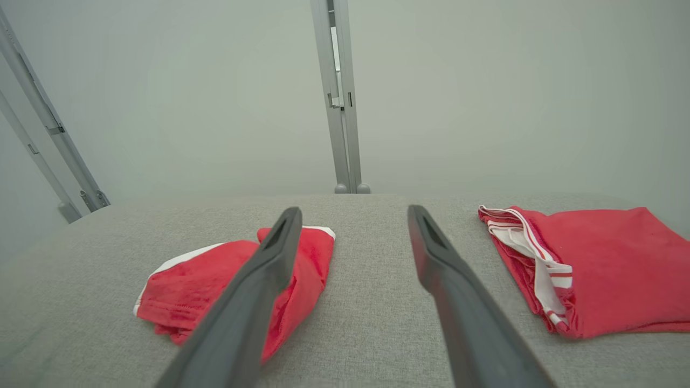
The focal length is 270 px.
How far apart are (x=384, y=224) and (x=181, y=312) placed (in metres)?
0.260

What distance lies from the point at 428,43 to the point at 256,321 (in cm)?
67.1

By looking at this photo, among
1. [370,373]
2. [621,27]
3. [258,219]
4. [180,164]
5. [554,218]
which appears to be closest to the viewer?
[370,373]

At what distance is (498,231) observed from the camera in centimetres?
32.1

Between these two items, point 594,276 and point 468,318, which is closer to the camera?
point 468,318

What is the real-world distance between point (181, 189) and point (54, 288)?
25.64 inches

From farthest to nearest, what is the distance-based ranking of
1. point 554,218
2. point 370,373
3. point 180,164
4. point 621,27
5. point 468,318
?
point 180,164, point 621,27, point 554,218, point 370,373, point 468,318

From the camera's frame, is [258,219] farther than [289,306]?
Yes

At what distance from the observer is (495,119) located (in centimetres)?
63.9

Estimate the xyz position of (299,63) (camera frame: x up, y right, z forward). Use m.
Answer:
(0.328, -0.118, 0.662)

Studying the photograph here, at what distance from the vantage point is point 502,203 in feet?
1.362

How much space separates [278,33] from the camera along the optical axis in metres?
0.635

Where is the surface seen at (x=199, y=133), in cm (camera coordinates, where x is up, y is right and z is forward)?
(18.8, -45.9, 81.4)

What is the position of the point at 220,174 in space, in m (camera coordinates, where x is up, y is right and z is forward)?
(0.062, -0.421, 0.879)

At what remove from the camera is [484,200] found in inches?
16.89

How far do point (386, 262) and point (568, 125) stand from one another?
616 millimetres

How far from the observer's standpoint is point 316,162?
792 mm

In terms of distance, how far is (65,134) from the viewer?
90.9 cm

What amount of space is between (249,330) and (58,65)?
1.233 meters

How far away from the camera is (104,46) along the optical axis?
72.8cm

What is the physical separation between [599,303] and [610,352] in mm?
37

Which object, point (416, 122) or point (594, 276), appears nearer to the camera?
point (594, 276)

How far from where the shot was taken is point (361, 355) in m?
0.224
